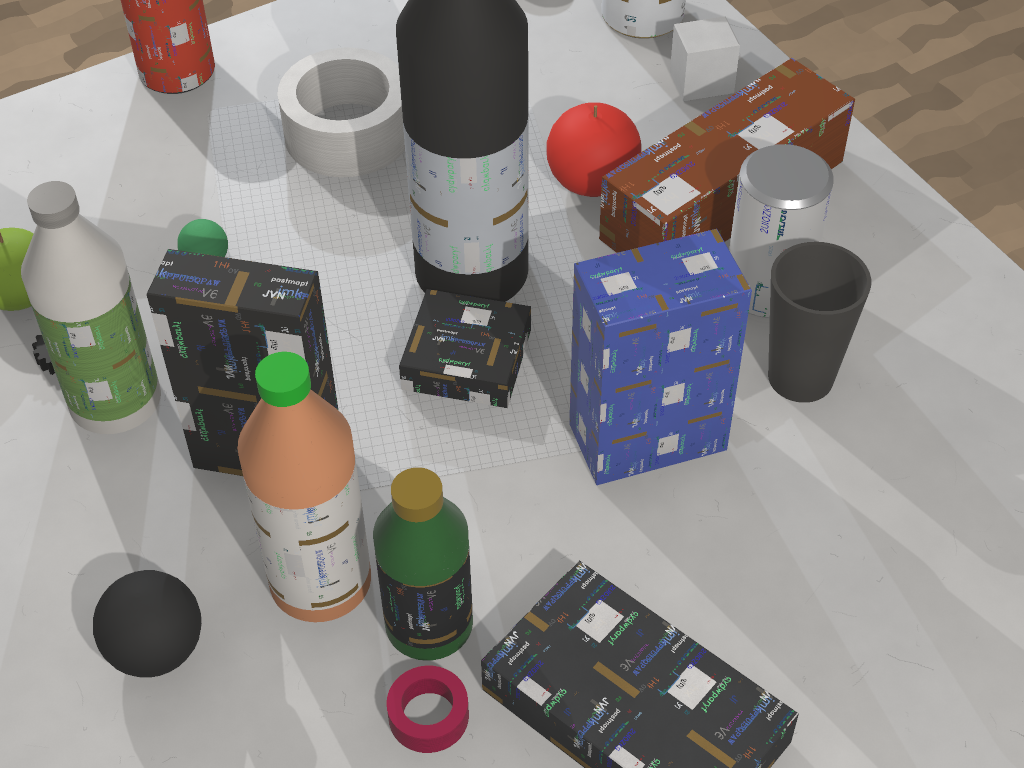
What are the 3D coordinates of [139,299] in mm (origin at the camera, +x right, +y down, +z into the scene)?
(-285, -65, 1233)

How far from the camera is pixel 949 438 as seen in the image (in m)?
1.142

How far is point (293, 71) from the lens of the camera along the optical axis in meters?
1.328

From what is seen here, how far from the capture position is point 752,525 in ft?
3.596

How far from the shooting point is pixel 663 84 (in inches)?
54.61

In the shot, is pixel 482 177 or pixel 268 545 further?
pixel 482 177

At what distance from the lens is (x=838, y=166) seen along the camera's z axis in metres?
1.320

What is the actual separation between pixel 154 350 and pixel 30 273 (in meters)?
0.169

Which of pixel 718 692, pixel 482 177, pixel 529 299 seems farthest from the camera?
pixel 529 299

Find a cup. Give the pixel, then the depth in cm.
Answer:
[810,333], 109.4 cm

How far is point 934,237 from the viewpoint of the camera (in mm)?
1268

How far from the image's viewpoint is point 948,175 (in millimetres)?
2436

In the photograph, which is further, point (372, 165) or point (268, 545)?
point (372, 165)

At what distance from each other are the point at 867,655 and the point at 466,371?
0.338 m

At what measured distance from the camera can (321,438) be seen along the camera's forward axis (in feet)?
3.058

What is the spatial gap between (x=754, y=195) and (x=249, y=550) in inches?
16.77

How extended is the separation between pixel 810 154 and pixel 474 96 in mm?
255

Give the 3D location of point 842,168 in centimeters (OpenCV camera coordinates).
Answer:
(27.0, -17.6, 131.9)
